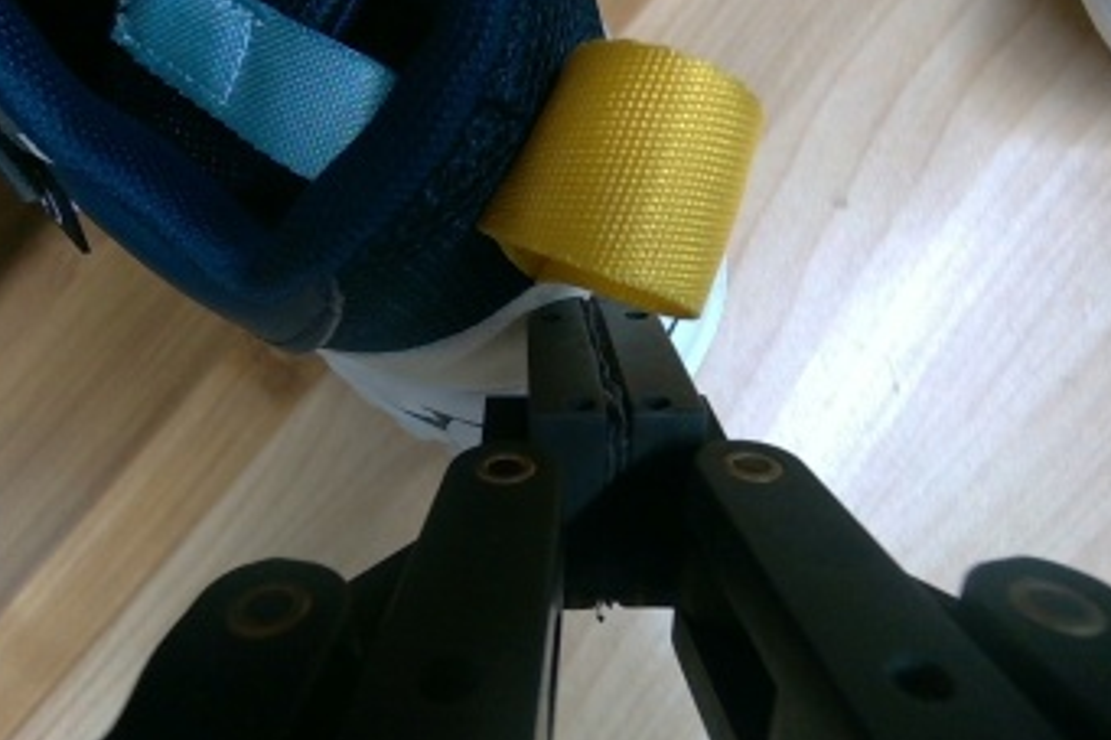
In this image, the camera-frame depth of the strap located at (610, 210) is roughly 10.2cm.
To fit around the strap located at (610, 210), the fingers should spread 3.3cm.
